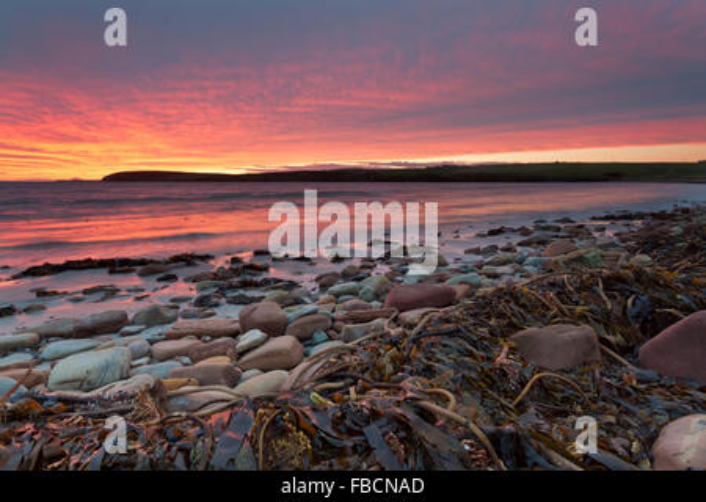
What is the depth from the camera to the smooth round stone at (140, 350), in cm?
359.8
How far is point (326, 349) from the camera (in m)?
3.576
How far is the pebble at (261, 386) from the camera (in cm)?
253.1
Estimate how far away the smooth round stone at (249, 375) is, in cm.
296.9
